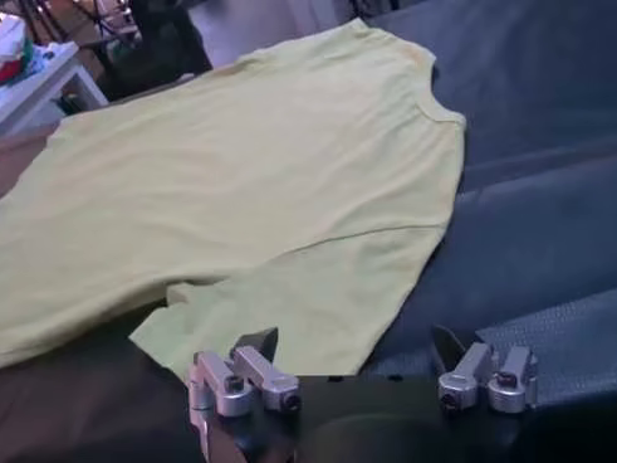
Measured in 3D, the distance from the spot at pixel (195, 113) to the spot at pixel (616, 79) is 503 mm.
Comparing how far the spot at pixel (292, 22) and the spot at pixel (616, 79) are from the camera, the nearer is the spot at pixel (616, 79).
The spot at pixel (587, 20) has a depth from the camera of 446 mm.
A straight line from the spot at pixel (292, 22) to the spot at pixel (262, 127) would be 846 mm long.
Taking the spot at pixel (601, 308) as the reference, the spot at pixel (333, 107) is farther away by 258 mm.
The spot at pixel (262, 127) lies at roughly 508 mm from the camera.
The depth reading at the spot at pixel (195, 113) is 600 mm.
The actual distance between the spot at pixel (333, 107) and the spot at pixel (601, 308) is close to 350 mm.
